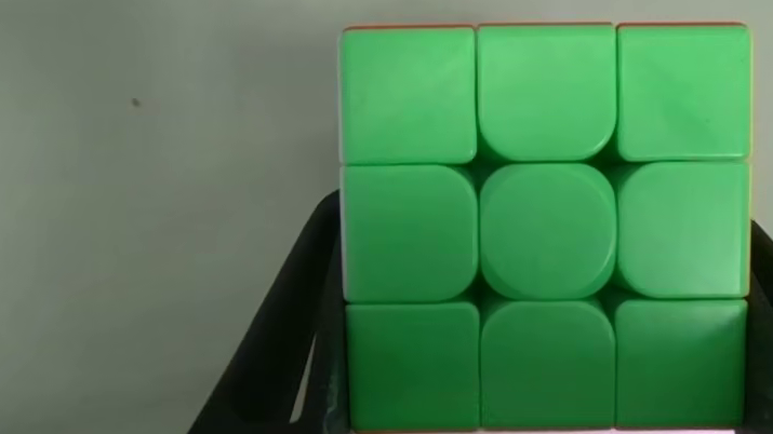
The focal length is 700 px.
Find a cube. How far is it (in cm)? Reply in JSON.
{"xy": [412, 339], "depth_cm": 9.4}
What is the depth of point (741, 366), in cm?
9.4
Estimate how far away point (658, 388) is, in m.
0.094
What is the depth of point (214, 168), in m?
0.170
